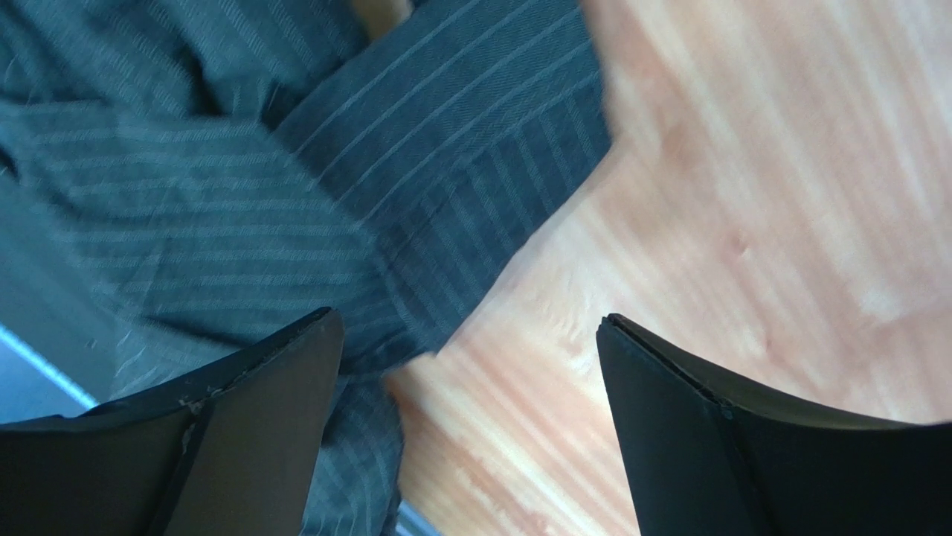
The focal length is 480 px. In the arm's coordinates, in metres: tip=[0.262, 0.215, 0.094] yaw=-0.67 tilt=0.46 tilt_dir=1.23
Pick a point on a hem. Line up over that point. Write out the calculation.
Hem: pixel (447, 234)
Going straight down, the gripper lands at: (494, 239)
Gap right in the image ≈ -0.020 m
Gap up in the image ≈ 0.004 m
Image right, in the arm's axes = (cos(yaw), sin(yaw)) = (cos(-0.67), sin(-0.67)) = (0.784, -0.621)
Image up, in the arm's axes = (-sin(yaw), cos(yaw)) = (0.621, 0.784)
Move = gap right × image right + gap up × image up = -0.020 × (0.784, -0.621) + 0.004 × (0.621, 0.784) = (-0.013, 0.016) m
Goal = tip + move = (0.262, 0.215) + (-0.013, 0.016) = (0.249, 0.231) m
Length of the move = √((-0.013)² + 0.016²) = 0.021 m
Lined up to begin with (within 0.02 m)? 0.021 ≥ 0.02, so no
